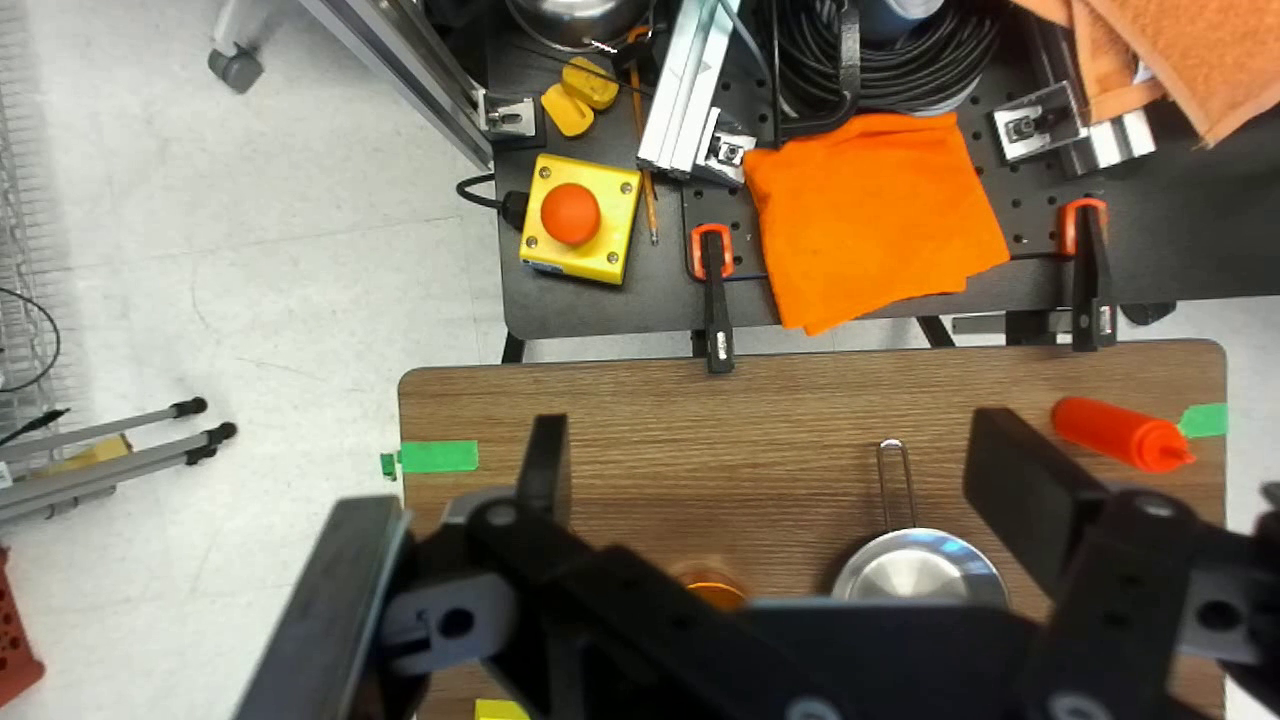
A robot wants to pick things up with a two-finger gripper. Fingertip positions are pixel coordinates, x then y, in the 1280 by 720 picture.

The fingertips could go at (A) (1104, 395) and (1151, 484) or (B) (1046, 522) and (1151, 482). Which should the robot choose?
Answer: A

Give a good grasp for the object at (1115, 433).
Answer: [[1111, 475], [1142, 398]]

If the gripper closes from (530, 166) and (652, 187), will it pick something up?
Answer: Yes

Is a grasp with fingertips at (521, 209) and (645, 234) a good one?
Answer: Yes

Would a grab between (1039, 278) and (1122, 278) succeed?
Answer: Yes

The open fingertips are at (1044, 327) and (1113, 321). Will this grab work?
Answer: Yes

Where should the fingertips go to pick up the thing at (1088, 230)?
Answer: [[1043, 258], [1124, 323]]

